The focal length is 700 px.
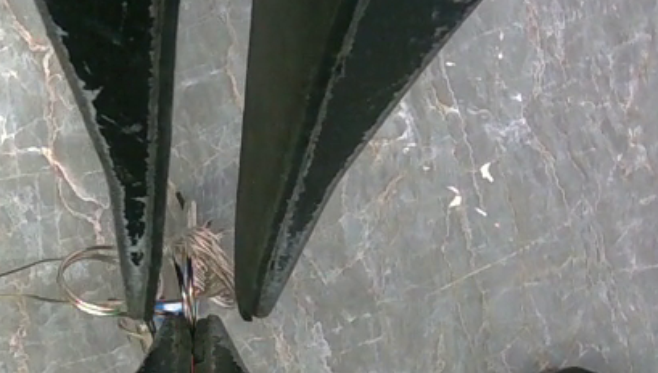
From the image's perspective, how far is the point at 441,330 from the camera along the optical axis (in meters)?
0.405

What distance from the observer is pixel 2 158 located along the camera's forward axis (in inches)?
12.10

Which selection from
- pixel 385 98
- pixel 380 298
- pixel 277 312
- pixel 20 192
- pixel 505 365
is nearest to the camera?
pixel 385 98

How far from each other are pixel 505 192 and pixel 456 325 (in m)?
0.081

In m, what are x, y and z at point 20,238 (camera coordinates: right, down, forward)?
(-0.146, 0.024, 0.310)

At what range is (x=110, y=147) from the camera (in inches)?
3.71

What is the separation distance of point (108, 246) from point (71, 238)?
18 millimetres

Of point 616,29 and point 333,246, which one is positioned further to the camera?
point 616,29

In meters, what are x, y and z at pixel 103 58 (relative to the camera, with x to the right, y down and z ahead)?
(-0.027, -0.016, 0.083)

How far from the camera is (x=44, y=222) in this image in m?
0.315

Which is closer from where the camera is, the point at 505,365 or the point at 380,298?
the point at 380,298

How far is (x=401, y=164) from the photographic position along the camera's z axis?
39.3 centimetres

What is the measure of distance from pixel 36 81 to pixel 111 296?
0.361 ft

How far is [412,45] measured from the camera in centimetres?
9.3

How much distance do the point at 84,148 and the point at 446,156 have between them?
0.197 m

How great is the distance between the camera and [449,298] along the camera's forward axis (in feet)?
1.335

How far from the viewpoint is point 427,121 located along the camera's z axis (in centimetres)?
39.9

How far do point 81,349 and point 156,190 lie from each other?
0.822ft

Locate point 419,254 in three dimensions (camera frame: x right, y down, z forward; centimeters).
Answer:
(4.8, 3.9, 39.8)

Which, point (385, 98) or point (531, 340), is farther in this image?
point (531, 340)

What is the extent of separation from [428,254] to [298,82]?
31.0 centimetres

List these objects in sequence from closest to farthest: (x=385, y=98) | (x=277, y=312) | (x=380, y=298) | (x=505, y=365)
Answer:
(x=385, y=98)
(x=277, y=312)
(x=380, y=298)
(x=505, y=365)

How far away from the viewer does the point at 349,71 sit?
9.4 centimetres
